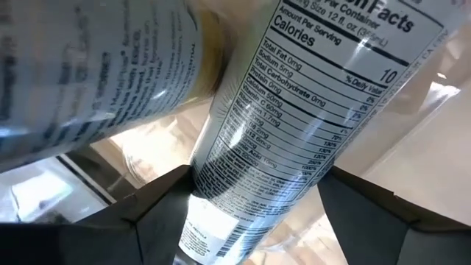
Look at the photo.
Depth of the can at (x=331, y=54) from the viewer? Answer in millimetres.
65mm.
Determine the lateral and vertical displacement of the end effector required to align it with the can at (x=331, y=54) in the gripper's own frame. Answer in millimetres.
16mm to the right, then 54mm up.
